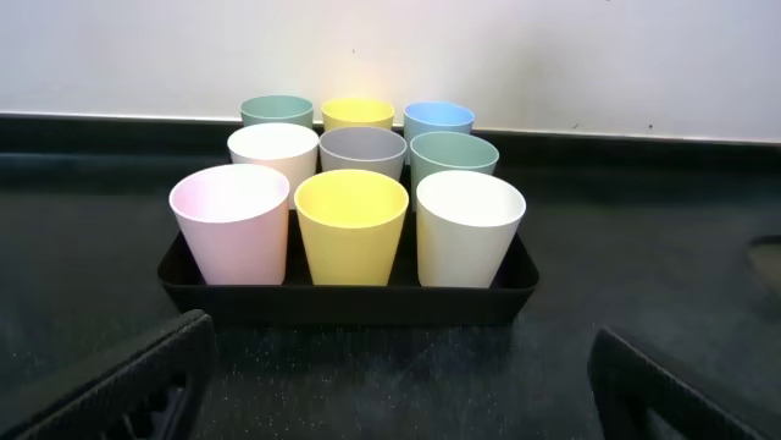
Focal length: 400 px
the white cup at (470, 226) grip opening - 6.5 centimeters
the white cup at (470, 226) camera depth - 24.5 centimeters
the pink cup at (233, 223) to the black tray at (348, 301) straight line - 9.0 centimeters
